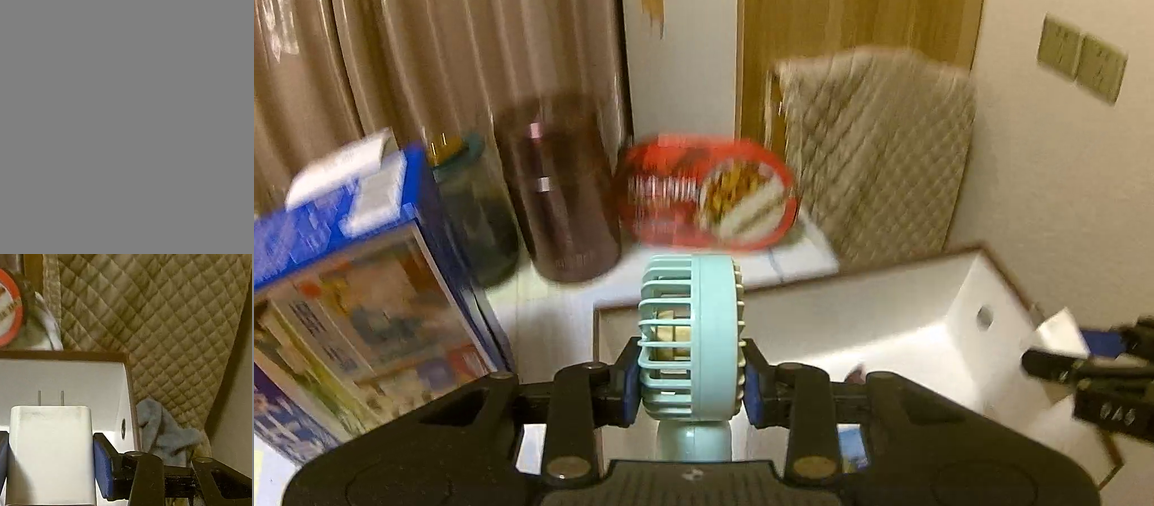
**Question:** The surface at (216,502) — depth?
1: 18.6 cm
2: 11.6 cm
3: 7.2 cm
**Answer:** 3

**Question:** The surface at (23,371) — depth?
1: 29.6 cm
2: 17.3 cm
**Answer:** 1

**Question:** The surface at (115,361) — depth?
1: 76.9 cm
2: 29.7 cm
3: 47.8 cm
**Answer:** 2

